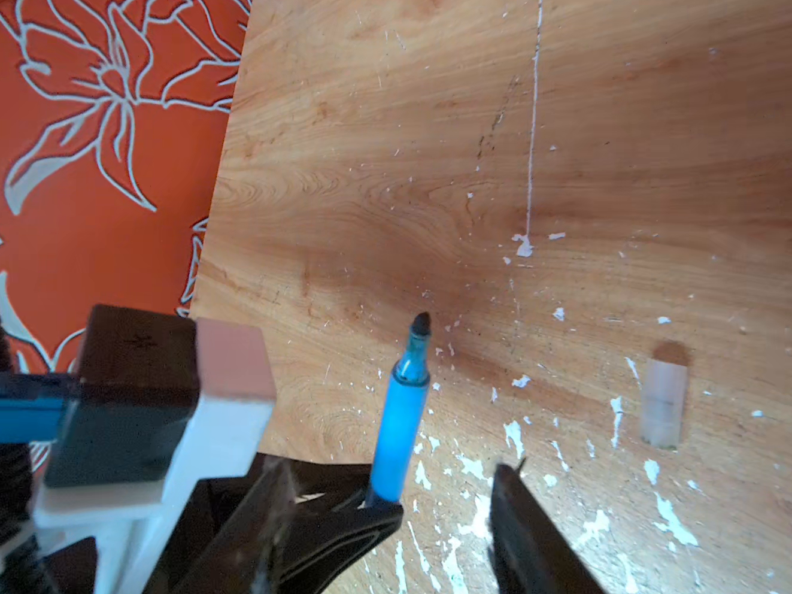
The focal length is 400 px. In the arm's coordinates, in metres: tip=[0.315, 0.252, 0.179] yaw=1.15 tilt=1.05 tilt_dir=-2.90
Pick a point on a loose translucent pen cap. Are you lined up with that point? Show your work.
Loose translucent pen cap: at (664, 400)
Spot straight below the gripper: (620, 428)
Gap right in the picture ≈ 0.025 m
Gap up in the picture ≈ 0.013 m
Picture right, in the arm's axes = (cos(yaw), sin(yaw)) = (cos(1.15), sin(1.15)) = (0.408, 0.913)
Picture up, in the arm's axes = (-sin(yaw), cos(yaw)) = (-0.913, 0.408)
Move = gap right × picture right + gap up × picture up = 0.025 × (0.408, 0.913) + 0.013 × (-0.913, 0.408) = (-0.002, 0.028) m
New position = tip + move = (0.315, 0.252) + (-0.002, 0.028) = (0.313, 0.280) m
Distance to move = √((-0.002)² + 0.028²) = 0.028 m
Lined up (within 0.02 m)? 0.028 ≥ 0.02, so no
